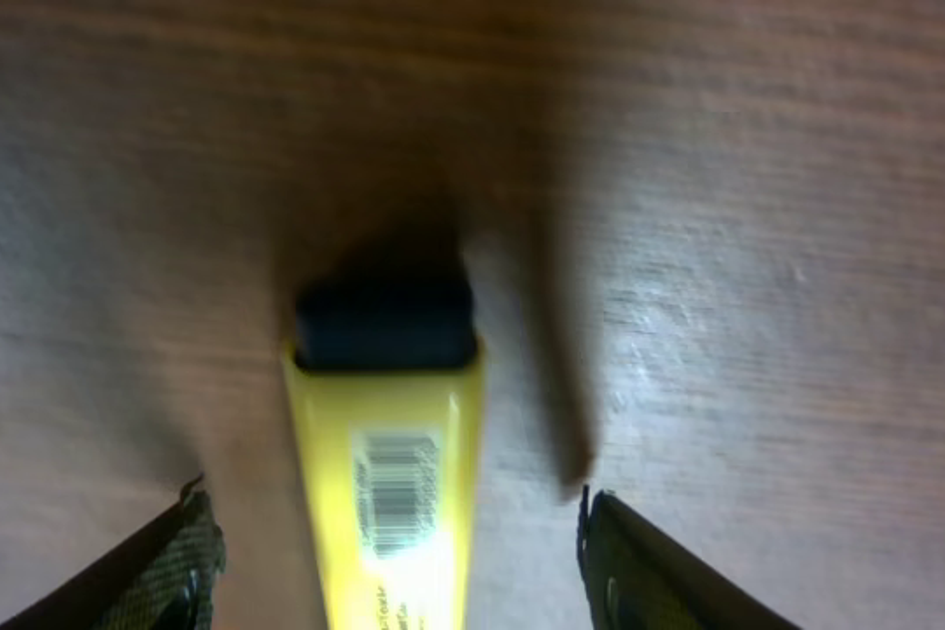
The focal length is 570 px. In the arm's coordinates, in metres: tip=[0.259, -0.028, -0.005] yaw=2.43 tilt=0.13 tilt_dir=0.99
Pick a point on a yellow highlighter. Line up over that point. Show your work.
Yellow highlighter: at (382, 357)
Going straight down, the gripper lands at: (401, 521)
Error right in the picture ≈ -0.002 m
Error up in the picture ≈ 0.038 m
Picture right, in the arm's axes = (cos(yaw), sin(yaw)) = (cos(2.43), sin(2.43)) = (-0.757, 0.653)
Picture up, in the arm's axes = (-sin(yaw), cos(yaw)) = (-0.653, -0.757)
Move = error right × picture right + error up × picture up = -0.002 × (-0.757, 0.653) + 0.038 × (-0.653, -0.757) = (-0.023, -0.030) m
Target = tip + move = (0.259, -0.028) + (-0.023, -0.030) = (0.236, -0.058) m
Length of the move = √((-0.023)² + (-0.030)²) = 0.038 m
Already lined up (within 0.02 m)? 0.038 ≥ 0.02, so no
